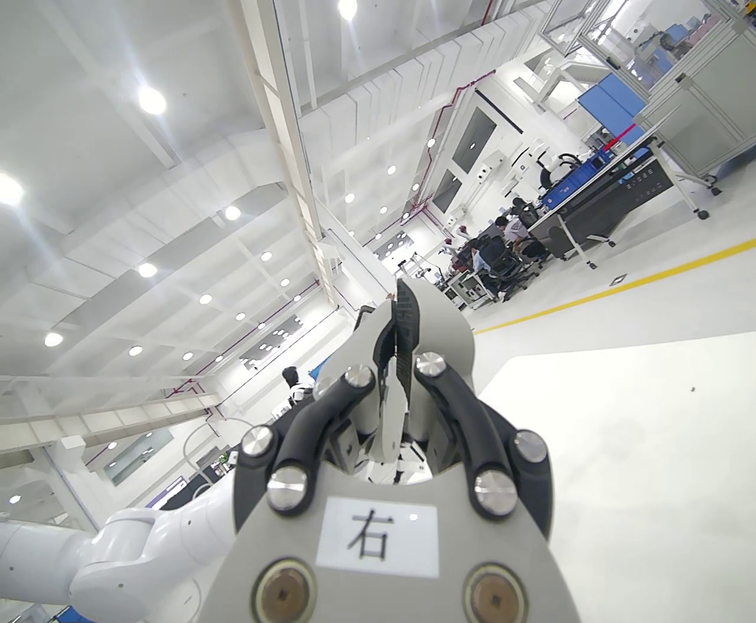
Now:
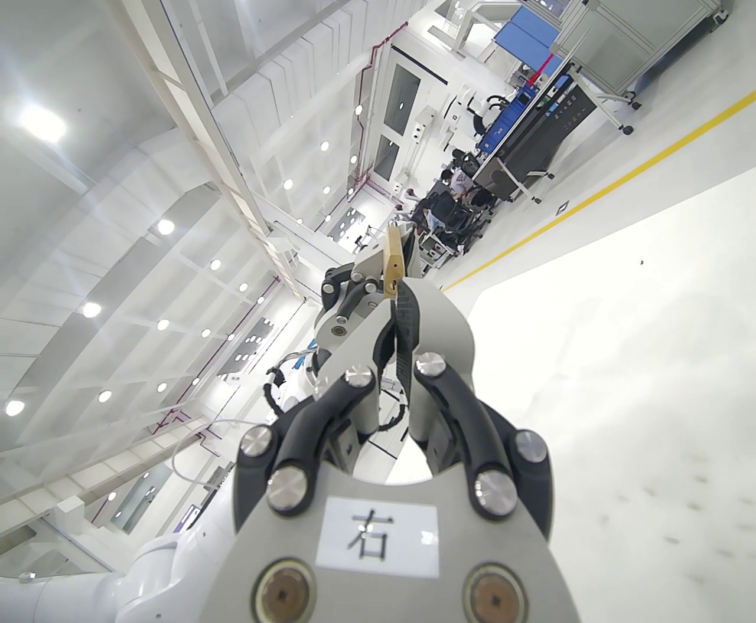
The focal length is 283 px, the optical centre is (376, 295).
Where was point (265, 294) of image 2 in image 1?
[303, 294]
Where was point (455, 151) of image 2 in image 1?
[516, 199]
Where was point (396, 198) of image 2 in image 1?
[448, 231]
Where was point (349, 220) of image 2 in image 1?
[398, 242]
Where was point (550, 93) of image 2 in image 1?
[627, 161]
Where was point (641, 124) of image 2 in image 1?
[718, 211]
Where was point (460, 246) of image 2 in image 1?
[502, 293]
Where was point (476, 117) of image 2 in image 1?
[544, 171]
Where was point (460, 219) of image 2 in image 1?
[507, 266]
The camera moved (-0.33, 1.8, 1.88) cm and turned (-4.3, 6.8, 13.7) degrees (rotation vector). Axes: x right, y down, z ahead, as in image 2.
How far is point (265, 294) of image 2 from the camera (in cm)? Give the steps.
Match in image 1: (303, 294)
Lens distortion: small
Without the rotation = (303, 294) rotated by (4.3, -6.8, -13.7) degrees = (265, 295)
Shift in y = 295 − 294 = 1 px, too small to triangulate
Depth ≈ 611.6 cm
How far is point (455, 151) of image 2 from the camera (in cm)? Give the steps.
Match in image 1: (516, 199)
Lens distortion: small
Without the rotation = (516, 199) rotated by (4.3, -6.8, -13.7) degrees = (452, 153)
Shift in x = 452 − 455 = -3 px, too small to triangulate
Depth ≈ 393.1 cm
